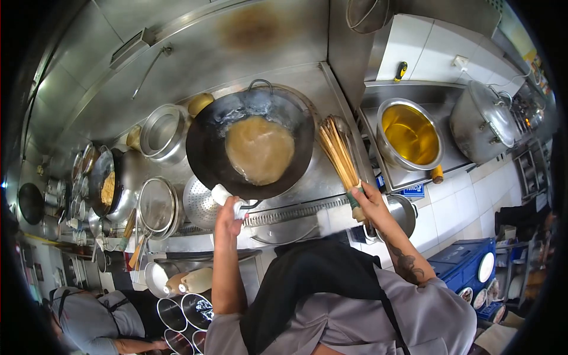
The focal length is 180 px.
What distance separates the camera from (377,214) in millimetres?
367

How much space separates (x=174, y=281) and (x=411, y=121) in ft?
3.41

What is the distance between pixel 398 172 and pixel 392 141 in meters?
0.13

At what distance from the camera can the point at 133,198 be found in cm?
83.9

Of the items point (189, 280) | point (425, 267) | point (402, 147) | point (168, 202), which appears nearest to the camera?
point (425, 267)

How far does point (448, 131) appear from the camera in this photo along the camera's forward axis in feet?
2.15

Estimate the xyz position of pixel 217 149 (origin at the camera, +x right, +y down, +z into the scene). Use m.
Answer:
(-0.249, -0.090, 0.643)

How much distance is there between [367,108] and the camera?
70.6 centimetres

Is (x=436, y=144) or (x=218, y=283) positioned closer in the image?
(x=218, y=283)

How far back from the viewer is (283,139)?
689mm

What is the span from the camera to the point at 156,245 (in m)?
0.70

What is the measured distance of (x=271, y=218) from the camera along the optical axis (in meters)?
0.77

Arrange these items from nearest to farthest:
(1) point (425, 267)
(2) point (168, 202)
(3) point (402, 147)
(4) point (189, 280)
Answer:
(1) point (425, 267) → (4) point (189, 280) → (3) point (402, 147) → (2) point (168, 202)

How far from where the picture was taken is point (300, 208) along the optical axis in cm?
77.1

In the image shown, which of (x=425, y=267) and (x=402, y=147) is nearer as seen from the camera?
(x=425, y=267)

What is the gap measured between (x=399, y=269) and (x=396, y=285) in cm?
15.2

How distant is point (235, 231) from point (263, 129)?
0.43 m

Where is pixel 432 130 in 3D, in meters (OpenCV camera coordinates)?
(0.560, -0.162, 0.511)

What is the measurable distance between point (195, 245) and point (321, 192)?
621mm

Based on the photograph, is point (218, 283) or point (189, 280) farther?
point (189, 280)

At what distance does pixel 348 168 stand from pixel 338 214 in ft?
0.84

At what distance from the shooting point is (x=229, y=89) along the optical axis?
0.98 metres

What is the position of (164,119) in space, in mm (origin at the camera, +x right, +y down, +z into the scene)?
(-722, -326, 896)
